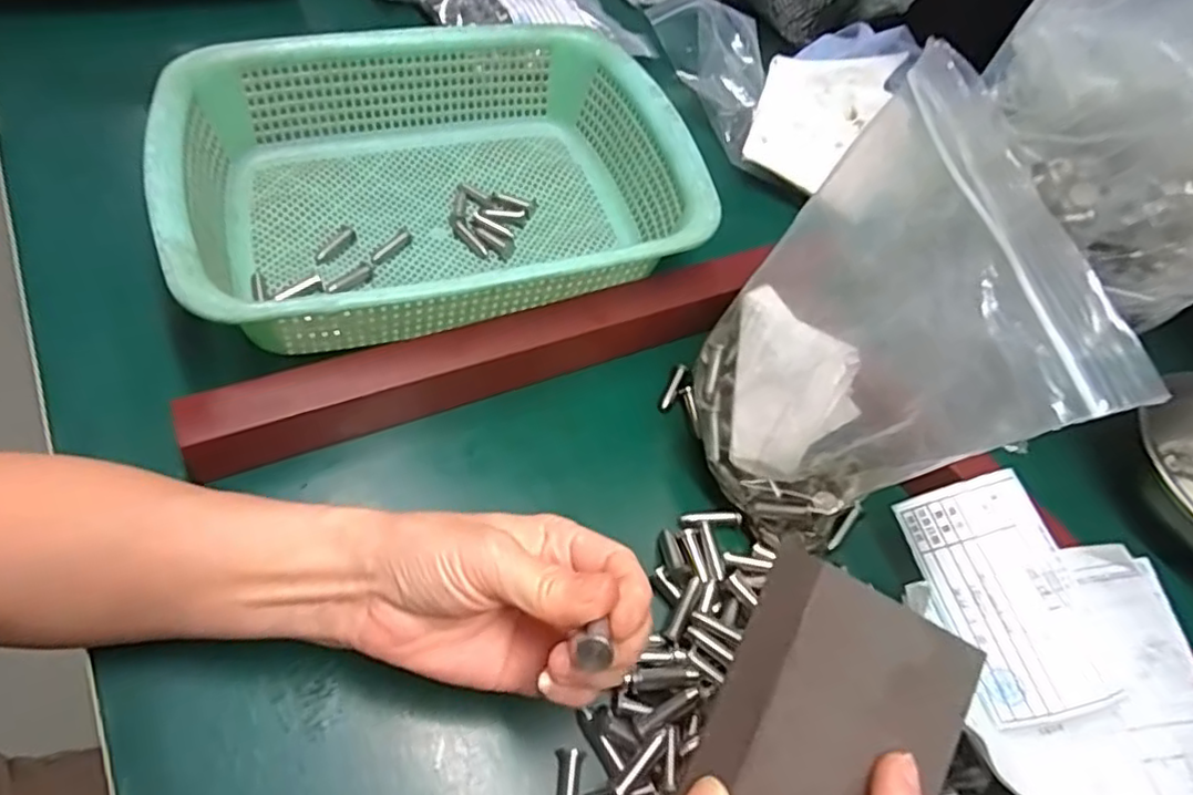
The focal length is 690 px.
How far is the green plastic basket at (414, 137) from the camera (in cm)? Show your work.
Edge pixels: (146, 217), (696, 148)
Actual size ≈ 34.0 cm
Apparent size = √((696 − 146)² + (217 − 148)²) = 554 px
Depth = focal length × actual size / apparent size = 690 × 34.0 / 554 = 42.3 cm
